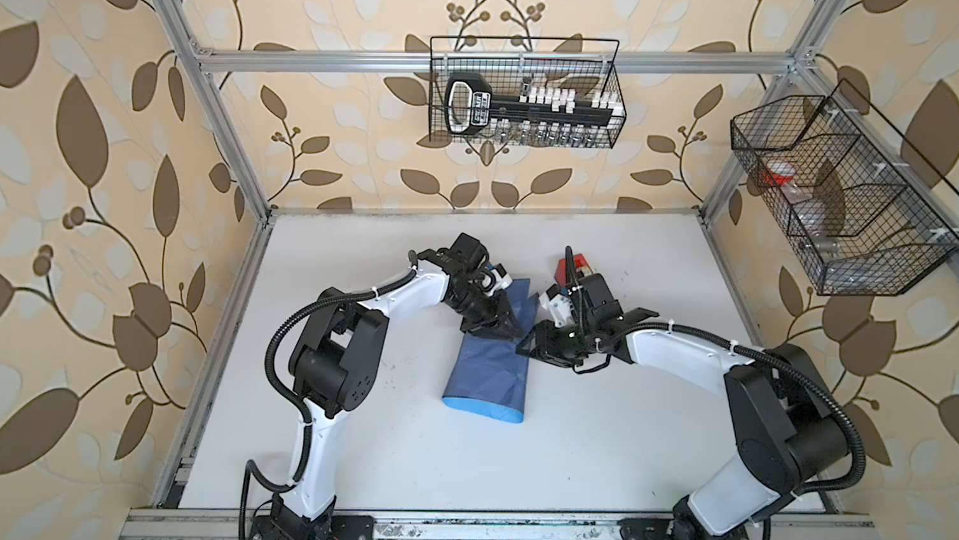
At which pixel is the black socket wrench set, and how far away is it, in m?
(539, 116), 0.847 m
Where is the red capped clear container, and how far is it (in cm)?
(778, 172), 82.1 cm
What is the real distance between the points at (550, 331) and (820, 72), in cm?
71.5
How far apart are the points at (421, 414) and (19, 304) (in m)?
0.621
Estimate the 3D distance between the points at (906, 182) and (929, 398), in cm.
31.7
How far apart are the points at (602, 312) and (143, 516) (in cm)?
83.7
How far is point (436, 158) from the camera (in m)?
1.135
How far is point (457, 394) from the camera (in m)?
0.848
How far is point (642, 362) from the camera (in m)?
0.645
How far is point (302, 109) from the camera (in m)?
1.035
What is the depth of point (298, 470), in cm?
60.4
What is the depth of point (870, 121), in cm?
78.3
